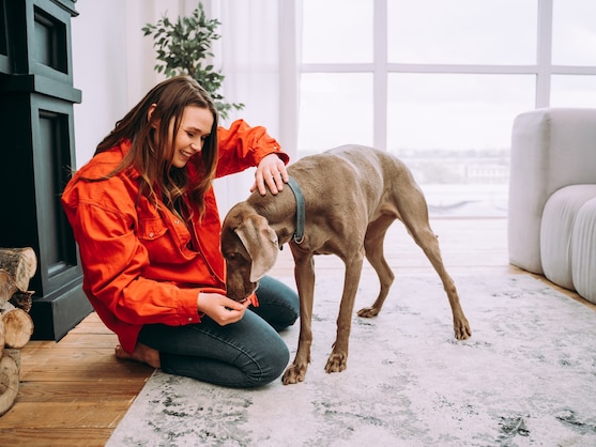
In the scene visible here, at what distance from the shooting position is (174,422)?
153 centimetres

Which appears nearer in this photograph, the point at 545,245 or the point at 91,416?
the point at 91,416

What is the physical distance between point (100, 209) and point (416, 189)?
1.25m

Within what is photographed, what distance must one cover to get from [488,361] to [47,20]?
218cm

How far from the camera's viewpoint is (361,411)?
1586 millimetres

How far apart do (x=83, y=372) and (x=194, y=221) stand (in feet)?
2.07

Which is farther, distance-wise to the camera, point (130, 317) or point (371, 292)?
point (371, 292)

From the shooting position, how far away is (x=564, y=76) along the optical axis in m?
5.74

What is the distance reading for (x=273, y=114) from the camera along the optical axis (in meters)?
4.97

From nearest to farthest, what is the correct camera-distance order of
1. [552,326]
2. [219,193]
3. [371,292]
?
[552,326], [371,292], [219,193]

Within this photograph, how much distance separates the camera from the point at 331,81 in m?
5.64

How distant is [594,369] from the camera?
6.07 ft

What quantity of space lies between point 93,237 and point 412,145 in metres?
4.97

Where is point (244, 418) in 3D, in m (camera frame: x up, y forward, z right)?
(-0.54, 1.55, -0.15)

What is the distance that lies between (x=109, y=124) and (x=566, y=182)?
2925mm

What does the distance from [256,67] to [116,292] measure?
3.69 metres

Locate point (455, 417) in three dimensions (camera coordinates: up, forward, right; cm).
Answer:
(-54, 154, 44)

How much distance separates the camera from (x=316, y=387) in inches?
69.0

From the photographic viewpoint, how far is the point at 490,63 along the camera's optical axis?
576 centimetres

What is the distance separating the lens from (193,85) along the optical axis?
1.75 m

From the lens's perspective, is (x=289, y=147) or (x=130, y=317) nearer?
(x=130, y=317)

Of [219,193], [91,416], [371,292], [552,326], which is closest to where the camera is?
[91,416]

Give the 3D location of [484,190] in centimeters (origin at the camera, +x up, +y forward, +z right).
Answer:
(37, 631, 212)
